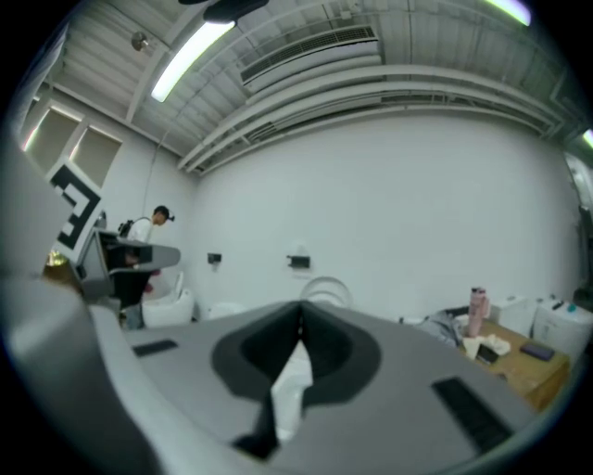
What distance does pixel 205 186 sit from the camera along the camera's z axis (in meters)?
2.228

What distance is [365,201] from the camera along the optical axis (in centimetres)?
101.4

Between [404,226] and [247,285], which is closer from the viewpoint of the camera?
[404,226]

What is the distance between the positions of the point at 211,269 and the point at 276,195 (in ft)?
4.239

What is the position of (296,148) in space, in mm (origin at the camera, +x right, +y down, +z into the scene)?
(-35, -952, 1424)

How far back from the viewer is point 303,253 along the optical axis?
1.110 m

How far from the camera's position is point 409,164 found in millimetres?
907

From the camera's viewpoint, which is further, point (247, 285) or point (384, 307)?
point (247, 285)

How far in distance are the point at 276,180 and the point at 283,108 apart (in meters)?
0.792

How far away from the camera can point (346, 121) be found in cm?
123.6

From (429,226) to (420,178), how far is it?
0.395 metres

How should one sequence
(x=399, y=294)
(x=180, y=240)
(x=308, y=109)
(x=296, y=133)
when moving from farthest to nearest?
(x=180, y=240)
(x=296, y=133)
(x=308, y=109)
(x=399, y=294)

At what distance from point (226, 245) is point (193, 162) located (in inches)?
70.25

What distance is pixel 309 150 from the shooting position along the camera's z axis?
1.349 m

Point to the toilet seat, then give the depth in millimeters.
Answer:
[326, 287], 842 millimeters

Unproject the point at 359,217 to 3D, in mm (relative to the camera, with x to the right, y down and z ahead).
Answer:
(452, -122, 1014)

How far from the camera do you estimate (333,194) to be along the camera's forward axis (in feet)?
3.742

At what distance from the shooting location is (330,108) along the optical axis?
117.2 cm
